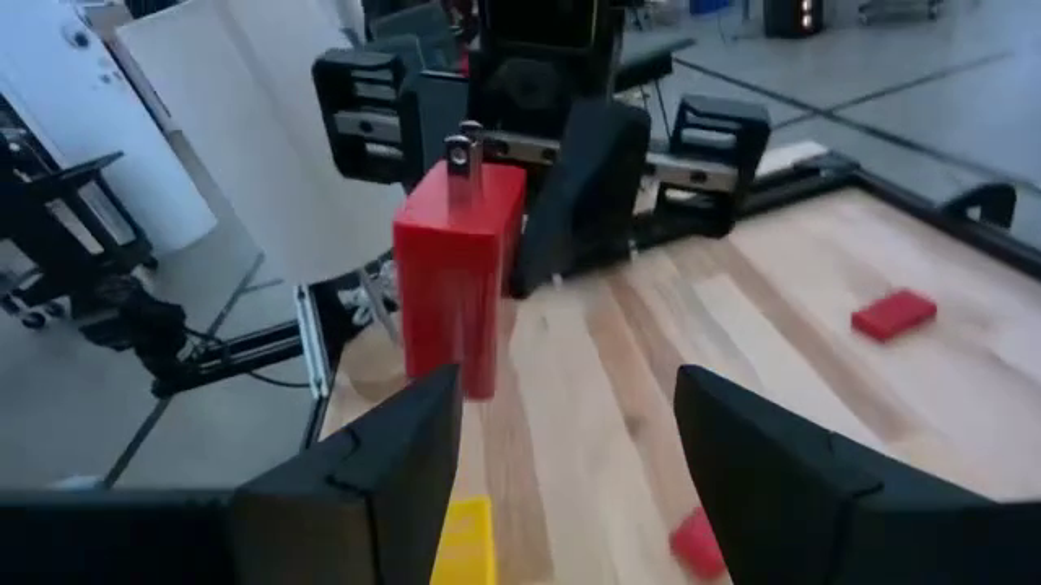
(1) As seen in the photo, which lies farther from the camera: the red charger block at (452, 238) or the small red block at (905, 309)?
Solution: the small red block
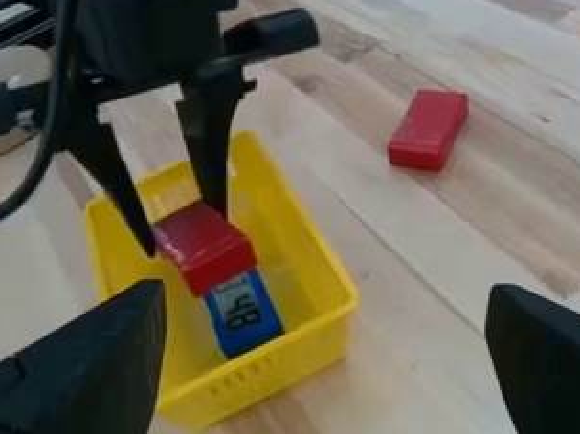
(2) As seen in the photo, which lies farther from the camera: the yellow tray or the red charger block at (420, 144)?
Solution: the red charger block
